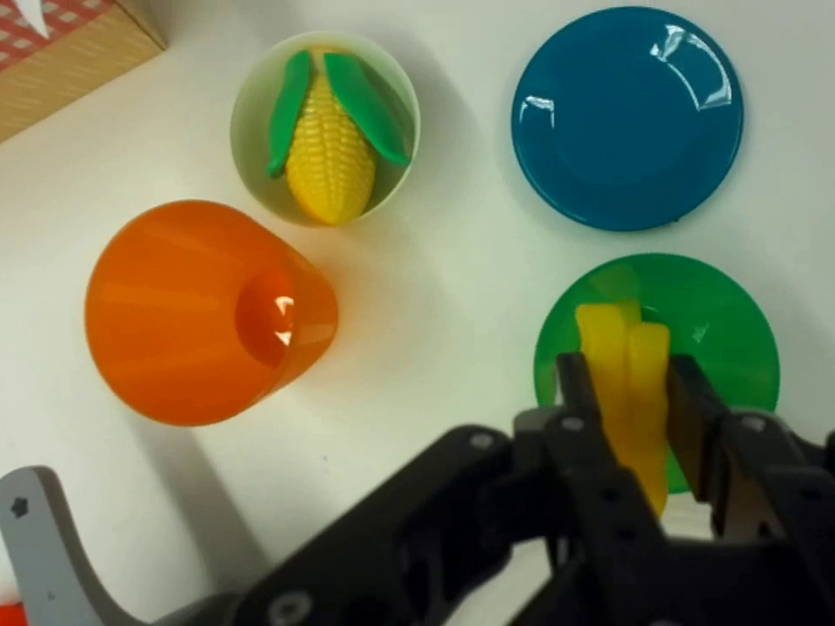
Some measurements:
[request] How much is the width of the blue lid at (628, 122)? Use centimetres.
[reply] 9.7 centimetres
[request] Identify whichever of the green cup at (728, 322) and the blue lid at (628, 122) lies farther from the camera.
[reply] the blue lid
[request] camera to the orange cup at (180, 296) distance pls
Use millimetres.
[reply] 258 millimetres
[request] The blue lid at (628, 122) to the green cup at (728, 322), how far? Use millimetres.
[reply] 113 millimetres
